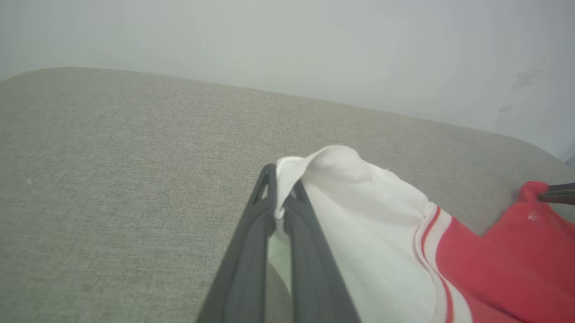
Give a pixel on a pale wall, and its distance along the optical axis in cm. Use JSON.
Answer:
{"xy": [315, 45], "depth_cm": 49.8}

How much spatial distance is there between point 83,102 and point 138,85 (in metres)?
0.074

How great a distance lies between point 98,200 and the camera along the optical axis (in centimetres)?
16.2

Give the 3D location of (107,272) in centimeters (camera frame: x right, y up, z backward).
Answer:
(-10.8, -7.3, -12.8)

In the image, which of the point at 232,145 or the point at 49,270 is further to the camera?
the point at 232,145

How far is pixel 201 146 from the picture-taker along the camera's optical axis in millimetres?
229

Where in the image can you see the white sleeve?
(368, 215)

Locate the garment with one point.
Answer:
(494,269)

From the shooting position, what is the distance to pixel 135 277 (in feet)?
0.424

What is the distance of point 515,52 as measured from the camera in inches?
20.68

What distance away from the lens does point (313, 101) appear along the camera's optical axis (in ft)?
1.263

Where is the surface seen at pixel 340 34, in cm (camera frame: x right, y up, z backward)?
(12.0, 26.4, -48.8)

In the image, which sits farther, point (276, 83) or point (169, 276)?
point (276, 83)

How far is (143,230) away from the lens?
0.152 metres

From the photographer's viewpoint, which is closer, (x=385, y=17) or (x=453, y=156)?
(x=453, y=156)

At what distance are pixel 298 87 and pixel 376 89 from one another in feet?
0.676

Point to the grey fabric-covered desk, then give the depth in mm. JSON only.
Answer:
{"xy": [112, 158], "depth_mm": 195}

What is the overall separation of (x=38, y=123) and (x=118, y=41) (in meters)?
0.357

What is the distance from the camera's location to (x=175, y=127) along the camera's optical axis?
0.246m

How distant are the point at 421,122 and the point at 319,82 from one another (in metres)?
0.255

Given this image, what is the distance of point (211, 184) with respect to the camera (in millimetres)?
193
